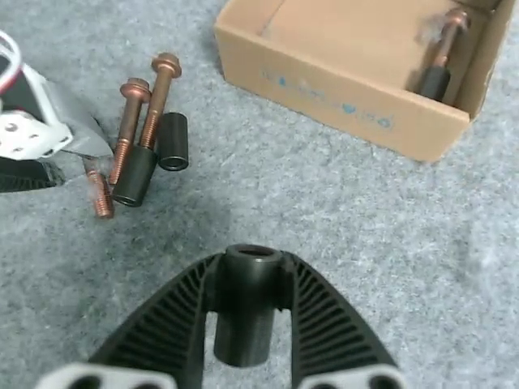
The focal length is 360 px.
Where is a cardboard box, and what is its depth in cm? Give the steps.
Pixel: (352, 87)
Endpoints: (227, 80), (488, 80)
Apparent size = 488 − 227 = 261 px
Real size ≈ 15.6 cm
Distance from the camera = focal length × real size ÷ apparent size = 360 × 15.6 ÷ 261 = 21.5 cm
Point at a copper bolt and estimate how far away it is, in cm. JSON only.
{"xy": [135, 89], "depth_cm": 23.7}
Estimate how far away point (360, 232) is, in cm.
21.0
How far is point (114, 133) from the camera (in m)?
0.240
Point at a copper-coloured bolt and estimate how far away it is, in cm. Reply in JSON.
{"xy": [98, 190], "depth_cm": 21.8}
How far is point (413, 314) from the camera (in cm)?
19.2
